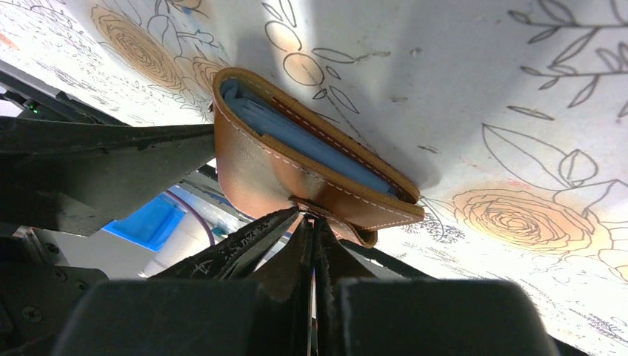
### Estimate the camera's range to the card holder seen at <296, 178>. Measure in m. Leave out the unit.
0.106

### Estimate the camera's range to the point at <359, 175>. Measure in m. Leave out the unit.
0.102

### Estimate the camera's range to the point at <244, 140>. Measure in m. Leave out the unit.
0.101

### Estimate the camera's range to the point at <354, 156>. Measure in m. Leave out the unit.
0.102

### Estimate the camera's range to the point at <274, 320>. Measure in m. Leave out the unit.
0.041

### Estimate the camera's range to the point at <276, 214>. Measure in m. Leave out the unit.
0.125

### If you stretched a string from the card holder seen at <296, 178> straight to the point at <244, 140>, how long would it be (m)? Leave out the unit.
0.021

### From this vantage point, how far off is the point at <522, 192> (m)? Leave out the unit.
0.082

